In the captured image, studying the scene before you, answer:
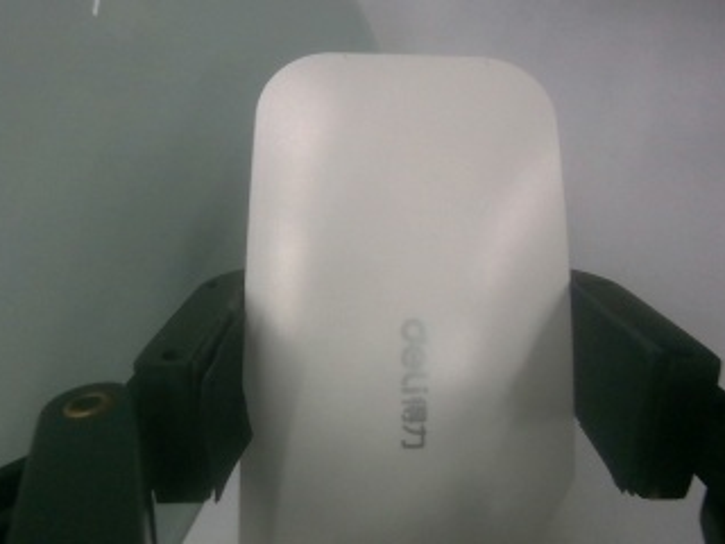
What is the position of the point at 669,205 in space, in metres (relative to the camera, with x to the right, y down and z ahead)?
(0.128, -0.028, 0.206)

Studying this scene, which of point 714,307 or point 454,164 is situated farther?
point 714,307

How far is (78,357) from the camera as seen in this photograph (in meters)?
0.124

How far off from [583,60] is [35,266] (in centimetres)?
25.6

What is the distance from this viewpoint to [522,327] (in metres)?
0.086

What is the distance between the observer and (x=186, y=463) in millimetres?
68

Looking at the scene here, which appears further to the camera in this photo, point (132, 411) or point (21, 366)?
point (21, 366)

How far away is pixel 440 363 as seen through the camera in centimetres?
8.3

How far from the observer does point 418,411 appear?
8.2 centimetres

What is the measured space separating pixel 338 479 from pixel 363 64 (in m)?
0.074

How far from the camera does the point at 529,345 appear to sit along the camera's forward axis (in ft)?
0.280

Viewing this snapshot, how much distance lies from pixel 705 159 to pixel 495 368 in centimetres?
19.5

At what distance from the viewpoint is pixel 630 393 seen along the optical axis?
7.1 centimetres

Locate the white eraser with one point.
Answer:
(404, 307)

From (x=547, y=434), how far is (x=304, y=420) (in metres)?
0.042

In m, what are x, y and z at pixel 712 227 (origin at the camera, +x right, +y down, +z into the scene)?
(0.143, -0.018, 0.201)

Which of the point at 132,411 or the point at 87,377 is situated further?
the point at 87,377

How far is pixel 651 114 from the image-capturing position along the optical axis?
229mm
